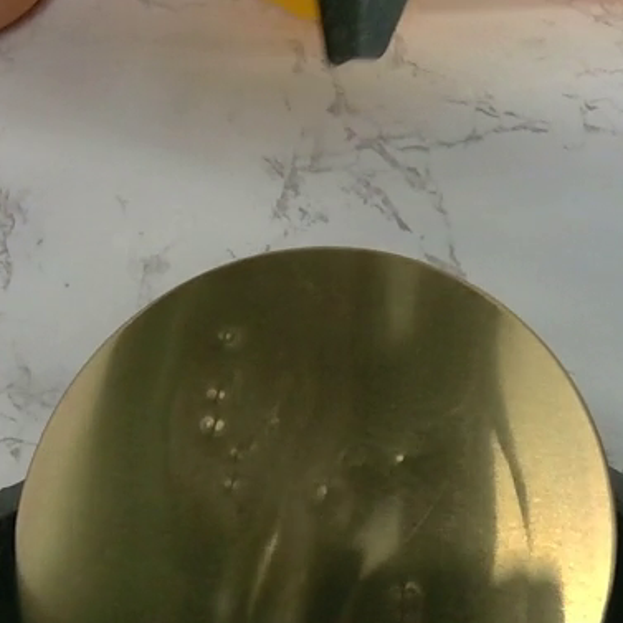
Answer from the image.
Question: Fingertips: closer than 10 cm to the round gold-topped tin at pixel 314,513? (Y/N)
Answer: Y

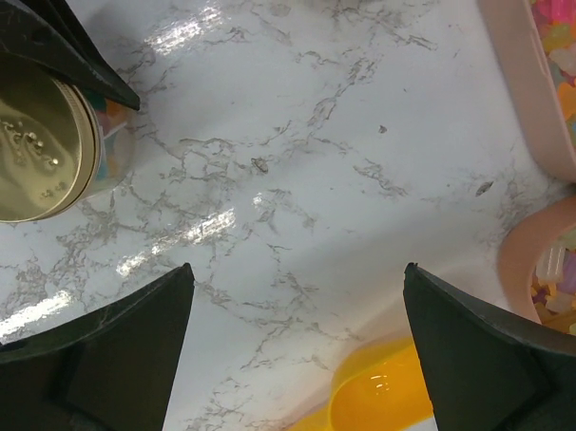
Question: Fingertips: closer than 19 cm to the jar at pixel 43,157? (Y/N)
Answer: Y

